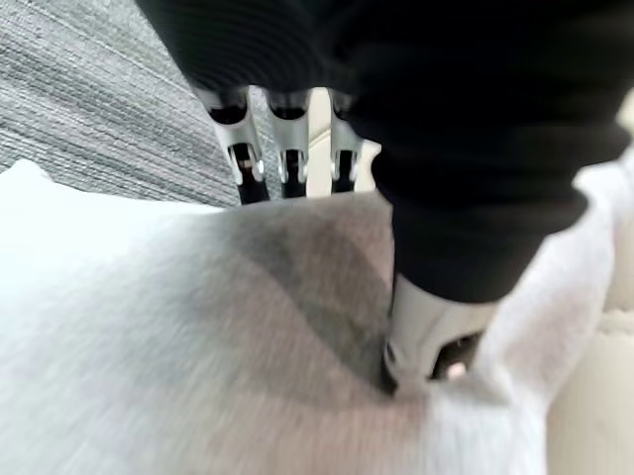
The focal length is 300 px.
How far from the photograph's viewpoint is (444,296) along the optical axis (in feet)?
0.22

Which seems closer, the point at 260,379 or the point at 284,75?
the point at 284,75

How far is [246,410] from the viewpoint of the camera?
9.2 cm

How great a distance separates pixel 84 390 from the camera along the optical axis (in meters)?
0.06

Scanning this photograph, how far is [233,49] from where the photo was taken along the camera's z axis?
6.8 centimetres

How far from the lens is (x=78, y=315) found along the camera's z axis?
0.242 ft

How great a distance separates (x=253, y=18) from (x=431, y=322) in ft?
0.26

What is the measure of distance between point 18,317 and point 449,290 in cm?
10.4

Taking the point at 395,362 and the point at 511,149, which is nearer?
the point at 511,149

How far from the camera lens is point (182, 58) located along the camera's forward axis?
0.243 feet

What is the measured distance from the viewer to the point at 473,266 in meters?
0.06

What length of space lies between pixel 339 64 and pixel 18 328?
9.7 cm

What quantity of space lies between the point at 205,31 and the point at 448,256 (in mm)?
71

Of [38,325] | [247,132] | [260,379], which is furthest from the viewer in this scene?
[247,132]

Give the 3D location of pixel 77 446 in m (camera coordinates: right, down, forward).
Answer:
(-0.051, 0.041, 0.060)

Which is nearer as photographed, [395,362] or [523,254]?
[523,254]

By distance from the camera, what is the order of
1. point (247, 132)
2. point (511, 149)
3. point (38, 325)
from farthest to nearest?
point (247, 132), point (38, 325), point (511, 149)

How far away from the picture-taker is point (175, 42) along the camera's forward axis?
69mm

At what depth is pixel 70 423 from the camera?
0.199ft

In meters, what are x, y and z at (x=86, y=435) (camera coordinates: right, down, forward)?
(-0.050, 0.039, 0.061)

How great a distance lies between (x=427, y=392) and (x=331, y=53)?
10.2 cm

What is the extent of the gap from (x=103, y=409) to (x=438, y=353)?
0.255 ft

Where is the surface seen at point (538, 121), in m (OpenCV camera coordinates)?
(0.035, -0.020, 0.049)
